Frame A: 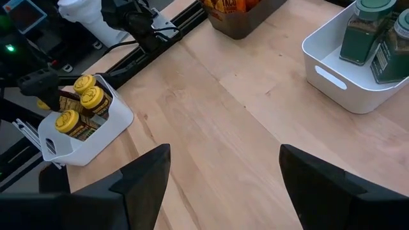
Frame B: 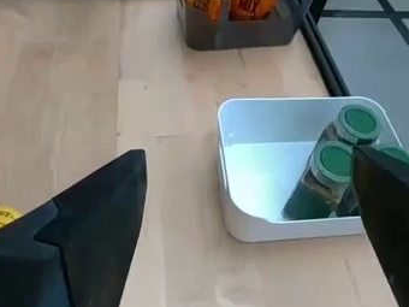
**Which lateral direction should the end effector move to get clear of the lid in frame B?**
left

